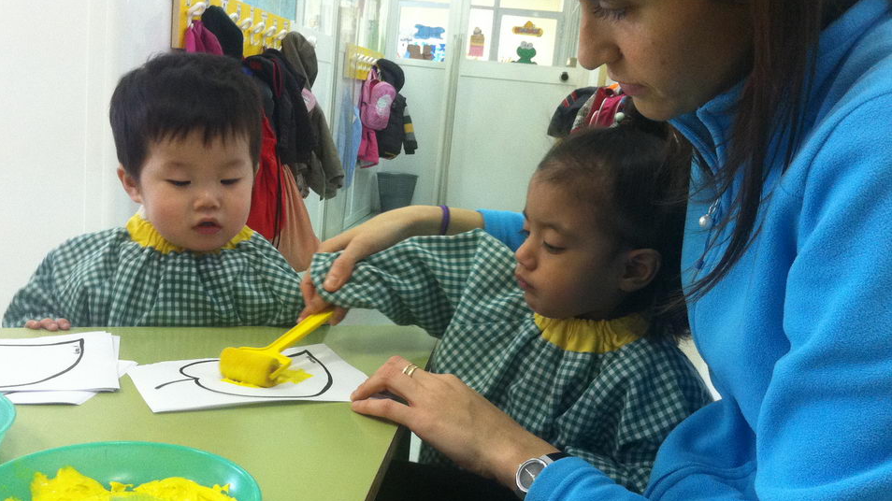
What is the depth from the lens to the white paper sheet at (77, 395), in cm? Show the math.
Edges: (10, 400), (137, 363)
Actual size parallel to the image plane ≈ 13.3 cm
Apparent size = √((137 − 10)² + (400 − 363)²) = 132 px
Focal length ≈ 830 px
Depth = focal length × actual size ÷ apparent size = 830 × 13.3 ÷ 132 = 83.6 cm
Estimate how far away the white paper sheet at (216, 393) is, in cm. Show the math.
Edges: (133, 386), (363, 372)
Actual size parallel to the image plane ≈ 25.8 cm
Apparent size = √((363 − 133)² + (386 − 372)²) = 230 px
Depth = focal length × actual size ÷ apparent size = 830 × 25.8 ÷ 230 = 93.1 cm
